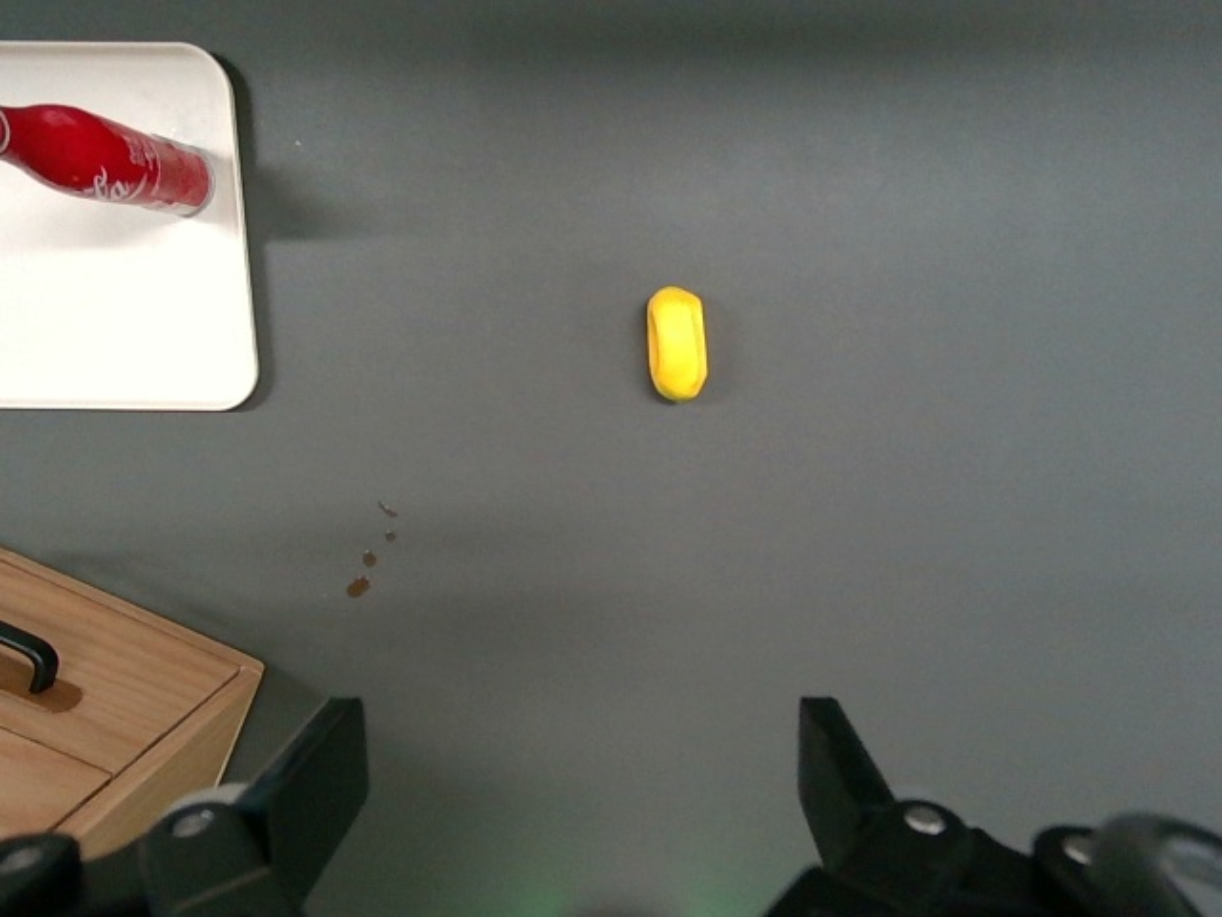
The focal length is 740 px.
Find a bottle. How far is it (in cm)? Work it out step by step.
Pixel: (107, 157)
Edges: (96, 200), (112, 121)
Apparent size = √((112 - 96)² + (200 - 121)²) = 81 px
Actual size ≈ 4.9 cm
Depth = focal length × actual size / apparent size = 740 × 4.9 / 81 = 44.8 cm
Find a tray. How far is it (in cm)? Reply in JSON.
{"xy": [115, 316], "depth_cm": 57.2}
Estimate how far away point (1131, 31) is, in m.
0.522
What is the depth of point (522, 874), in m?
0.676
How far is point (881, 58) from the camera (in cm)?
52.8
